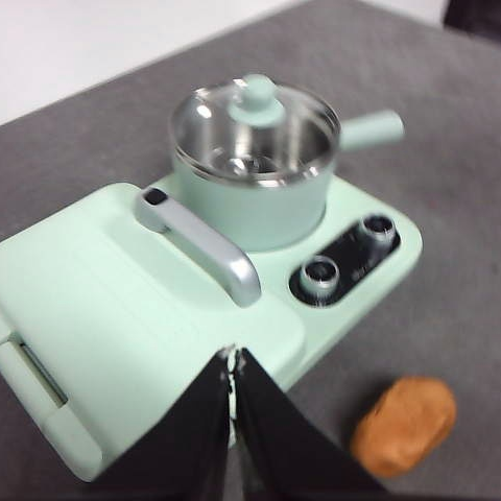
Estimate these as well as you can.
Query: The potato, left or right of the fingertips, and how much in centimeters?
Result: 12.7 cm to the right.
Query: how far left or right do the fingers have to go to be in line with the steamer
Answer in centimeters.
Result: 1.7 cm to the right.
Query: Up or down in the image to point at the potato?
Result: Down.
